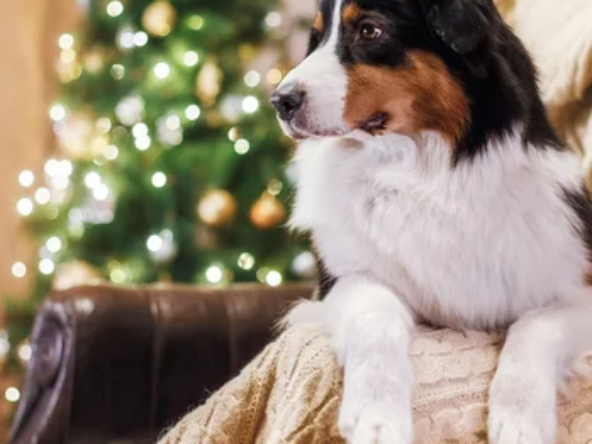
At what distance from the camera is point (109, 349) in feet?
5.47

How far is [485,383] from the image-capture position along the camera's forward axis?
3.86ft

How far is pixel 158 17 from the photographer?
3.07 meters

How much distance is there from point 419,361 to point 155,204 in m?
2.06

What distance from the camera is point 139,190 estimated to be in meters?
3.10

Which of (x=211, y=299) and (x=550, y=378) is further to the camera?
(x=211, y=299)

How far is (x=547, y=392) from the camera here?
114 cm

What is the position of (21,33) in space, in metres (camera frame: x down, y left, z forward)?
(-0.74, 1.08, 3.59)

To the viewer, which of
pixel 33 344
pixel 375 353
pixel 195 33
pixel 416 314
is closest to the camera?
pixel 375 353

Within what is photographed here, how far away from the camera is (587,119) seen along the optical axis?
1.90 m

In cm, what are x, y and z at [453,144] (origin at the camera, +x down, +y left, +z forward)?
(-12, -24, 138)

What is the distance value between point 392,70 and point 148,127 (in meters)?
1.85

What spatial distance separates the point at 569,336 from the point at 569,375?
0.05 m

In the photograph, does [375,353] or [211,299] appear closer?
[375,353]

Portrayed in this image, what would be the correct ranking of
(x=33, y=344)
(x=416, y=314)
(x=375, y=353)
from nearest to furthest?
1. (x=375, y=353)
2. (x=416, y=314)
3. (x=33, y=344)

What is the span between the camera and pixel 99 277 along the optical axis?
3.15m

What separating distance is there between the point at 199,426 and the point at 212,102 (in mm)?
1909

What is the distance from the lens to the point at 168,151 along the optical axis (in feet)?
10.0

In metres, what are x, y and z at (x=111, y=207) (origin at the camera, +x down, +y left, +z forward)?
(-0.05, 0.64, 3.18)

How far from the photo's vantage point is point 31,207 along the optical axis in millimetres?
3354

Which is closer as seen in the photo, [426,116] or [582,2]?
[426,116]

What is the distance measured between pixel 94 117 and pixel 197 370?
5.60 ft

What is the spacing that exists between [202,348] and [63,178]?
1736 mm
